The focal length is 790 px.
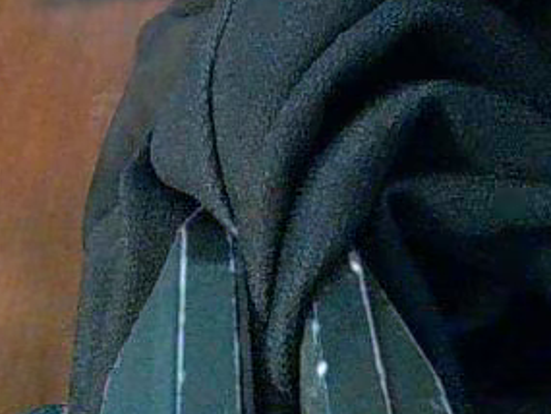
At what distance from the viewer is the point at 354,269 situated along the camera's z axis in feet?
0.274

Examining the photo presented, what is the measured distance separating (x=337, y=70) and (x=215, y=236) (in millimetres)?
24

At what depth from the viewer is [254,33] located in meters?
0.101

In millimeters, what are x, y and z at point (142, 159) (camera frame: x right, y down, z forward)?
(-19, -7, 112)

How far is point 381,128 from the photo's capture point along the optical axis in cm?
9.2

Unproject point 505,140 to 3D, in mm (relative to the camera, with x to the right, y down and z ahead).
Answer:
(30, -9, 108)

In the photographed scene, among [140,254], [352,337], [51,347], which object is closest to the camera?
[352,337]

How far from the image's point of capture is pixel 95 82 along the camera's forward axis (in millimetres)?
314

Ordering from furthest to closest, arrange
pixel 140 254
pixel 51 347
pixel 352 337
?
pixel 51 347 → pixel 140 254 → pixel 352 337

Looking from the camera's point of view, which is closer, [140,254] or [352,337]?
[352,337]

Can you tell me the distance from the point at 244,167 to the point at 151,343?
0.92 inches

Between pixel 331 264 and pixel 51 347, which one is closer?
pixel 331 264

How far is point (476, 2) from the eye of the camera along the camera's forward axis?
0.111m

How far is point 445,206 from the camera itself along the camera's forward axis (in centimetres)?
10.6

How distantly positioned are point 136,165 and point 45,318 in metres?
0.210

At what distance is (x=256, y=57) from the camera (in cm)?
9.8

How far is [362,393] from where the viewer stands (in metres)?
0.072

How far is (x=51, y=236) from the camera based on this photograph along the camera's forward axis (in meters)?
0.311

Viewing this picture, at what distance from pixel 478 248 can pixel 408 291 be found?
0.023 metres

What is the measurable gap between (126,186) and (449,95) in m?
0.046

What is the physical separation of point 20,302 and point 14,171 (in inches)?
2.25

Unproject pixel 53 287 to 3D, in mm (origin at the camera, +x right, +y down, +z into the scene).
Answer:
(-86, 31, 305)
